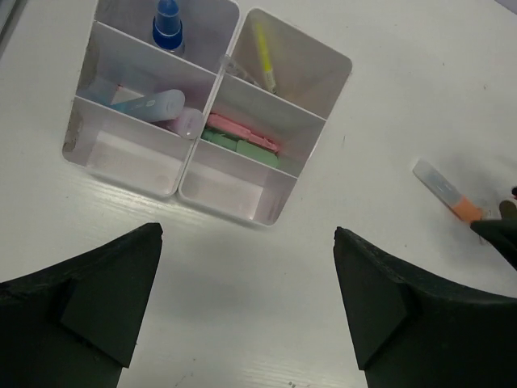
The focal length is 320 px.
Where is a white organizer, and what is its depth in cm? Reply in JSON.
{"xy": [123, 149], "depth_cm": 32.2}
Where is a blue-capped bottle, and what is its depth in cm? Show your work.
Position in the image: (167, 26)
Opposite edges: (153, 28), (182, 28)
Apparent size = 182 - 153 = 29 px
Actual size ≈ 2.2 cm
Depth = focal length · actual size / apparent size = 320 · 2.2 / 29 = 24.3 cm
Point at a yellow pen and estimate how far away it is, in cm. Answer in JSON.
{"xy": [259, 34], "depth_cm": 24.5}
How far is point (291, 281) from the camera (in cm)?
36.7
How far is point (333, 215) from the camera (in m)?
0.388
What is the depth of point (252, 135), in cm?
34.2
